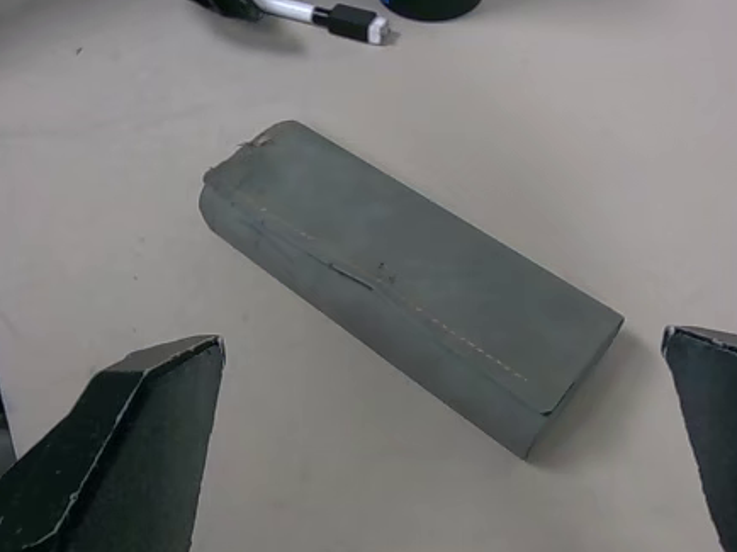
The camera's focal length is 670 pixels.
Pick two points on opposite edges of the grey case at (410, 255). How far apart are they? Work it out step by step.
Actual span ≈ 5.5 cm
Edge pixels: (353, 333), (444, 210)
Apparent span = sqrt((444 - 353)^2 + (333 - 210)^2) = 153 px
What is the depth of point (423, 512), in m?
0.21
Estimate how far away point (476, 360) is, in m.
0.21
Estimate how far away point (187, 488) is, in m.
0.09
